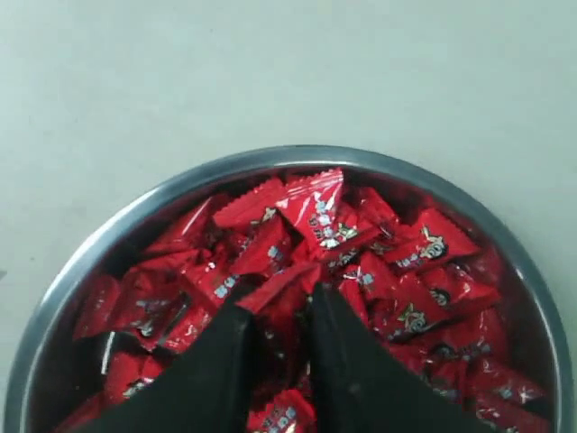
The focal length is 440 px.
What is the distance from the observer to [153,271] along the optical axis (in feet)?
0.578

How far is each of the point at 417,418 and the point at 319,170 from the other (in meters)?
0.117

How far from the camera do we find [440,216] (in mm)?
193

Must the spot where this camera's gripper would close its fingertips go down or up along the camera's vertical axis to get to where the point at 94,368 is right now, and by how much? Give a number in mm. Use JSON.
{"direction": "down", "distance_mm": 41}

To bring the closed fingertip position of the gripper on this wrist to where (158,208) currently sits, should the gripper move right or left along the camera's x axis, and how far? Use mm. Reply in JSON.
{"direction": "left", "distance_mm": 47}

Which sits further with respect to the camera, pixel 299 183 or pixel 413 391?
pixel 299 183

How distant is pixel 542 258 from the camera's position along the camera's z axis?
0.235 metres

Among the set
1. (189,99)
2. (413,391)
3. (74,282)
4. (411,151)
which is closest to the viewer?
(413,391)

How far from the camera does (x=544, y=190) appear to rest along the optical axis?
23.2 centimetres

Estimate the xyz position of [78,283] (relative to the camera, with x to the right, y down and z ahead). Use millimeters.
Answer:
(-75, 31, 163)

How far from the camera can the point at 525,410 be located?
20.4 cm

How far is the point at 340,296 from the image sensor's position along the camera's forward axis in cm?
10.7

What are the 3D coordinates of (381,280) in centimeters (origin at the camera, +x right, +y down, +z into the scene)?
(4.3, 3.8, 20.2)

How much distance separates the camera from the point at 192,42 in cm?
19.5

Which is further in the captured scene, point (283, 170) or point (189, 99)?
point (189, 99)

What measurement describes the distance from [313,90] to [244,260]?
8.6 cm

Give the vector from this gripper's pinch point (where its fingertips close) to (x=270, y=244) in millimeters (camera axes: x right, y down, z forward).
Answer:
(-6, -13, 60)

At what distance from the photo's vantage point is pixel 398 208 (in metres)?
0.198

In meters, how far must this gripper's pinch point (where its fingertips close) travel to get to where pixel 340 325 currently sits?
0.028

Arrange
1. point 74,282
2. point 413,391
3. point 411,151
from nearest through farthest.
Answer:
1. point 413,391
2. point 74,282
3. point 411,151

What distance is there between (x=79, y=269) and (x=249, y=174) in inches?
2.76

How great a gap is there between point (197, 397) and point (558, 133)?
23.2 centimetres

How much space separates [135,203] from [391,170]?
9.9 cm

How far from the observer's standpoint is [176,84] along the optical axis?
7.70 inches

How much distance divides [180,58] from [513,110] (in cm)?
16.4

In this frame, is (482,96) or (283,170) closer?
(283,170)

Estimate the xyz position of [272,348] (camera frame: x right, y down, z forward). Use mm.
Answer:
(-3, 33, 98)
